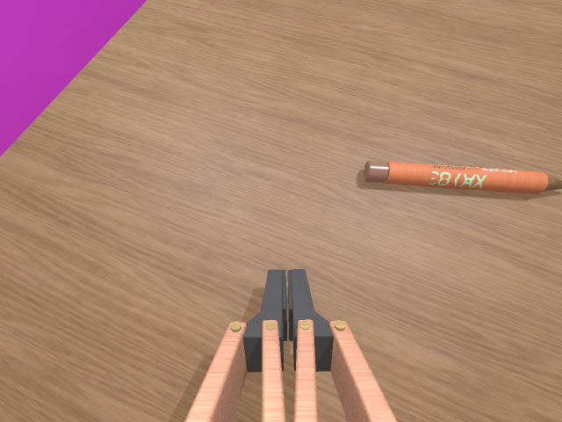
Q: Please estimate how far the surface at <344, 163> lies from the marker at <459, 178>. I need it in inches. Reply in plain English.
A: The marker at <459, 178> lies at a distance from the surface at <344, 163> of about 3.2 in.
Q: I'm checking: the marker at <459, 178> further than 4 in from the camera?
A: Yes.
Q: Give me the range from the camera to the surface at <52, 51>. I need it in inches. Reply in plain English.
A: The estimated depth of the surface at <52, 51> from the camera is 13.2 in.
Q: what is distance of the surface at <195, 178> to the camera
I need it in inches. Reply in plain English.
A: The range from the camera to the surface at <195, 178> is 7.8 in.
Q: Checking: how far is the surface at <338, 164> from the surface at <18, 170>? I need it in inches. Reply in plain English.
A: The actual distance between the surface at <338, 164> and the surface at <18, 170> is close to 10.7 in.
